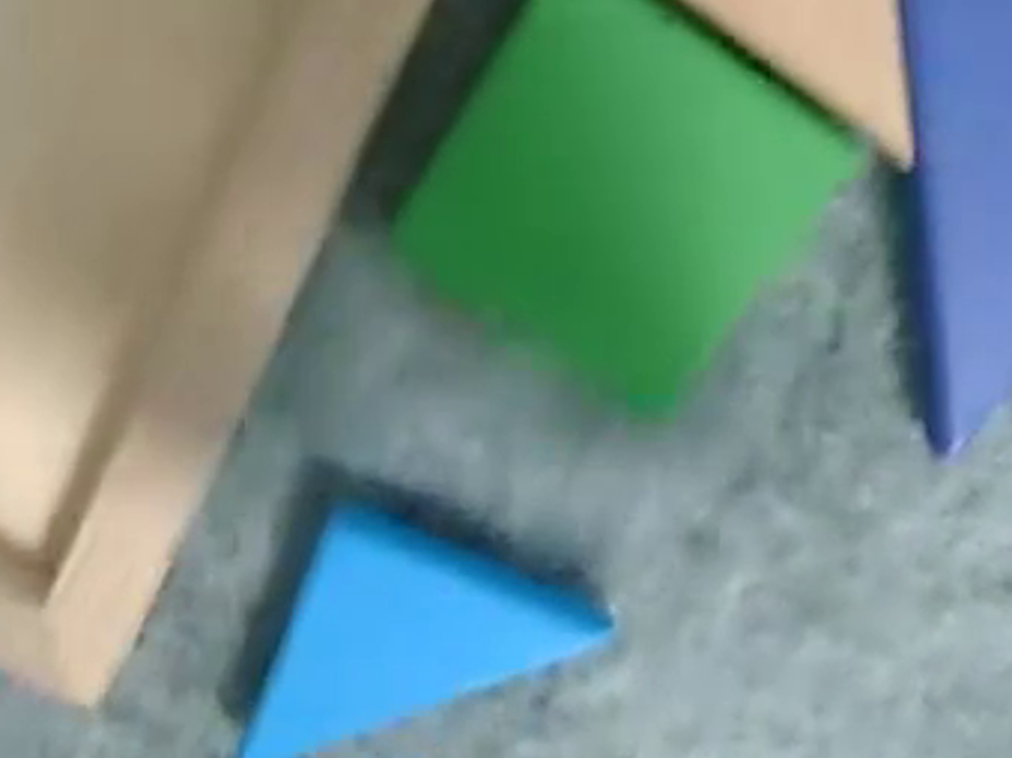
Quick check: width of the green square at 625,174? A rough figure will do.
3 centimeters
